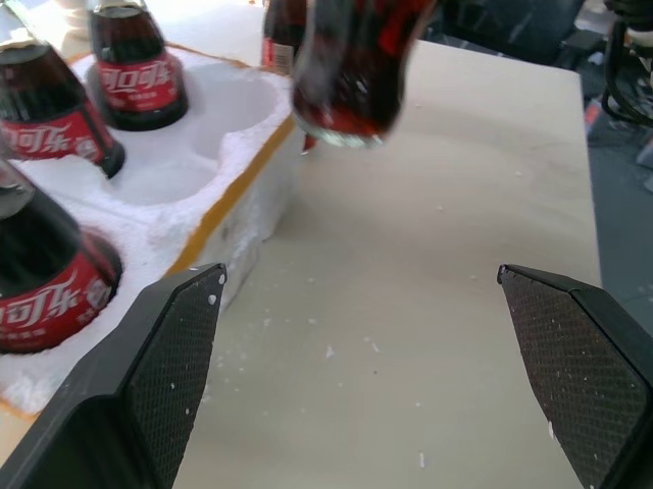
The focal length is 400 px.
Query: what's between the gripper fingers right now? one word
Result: Nothing
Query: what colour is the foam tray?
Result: White with orange-yellow edging
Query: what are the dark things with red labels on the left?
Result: Bottles of cola
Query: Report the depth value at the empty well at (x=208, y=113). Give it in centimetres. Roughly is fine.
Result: I'd estimate 30 centimetres.
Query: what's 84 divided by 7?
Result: 84 divided by 7 is 12.
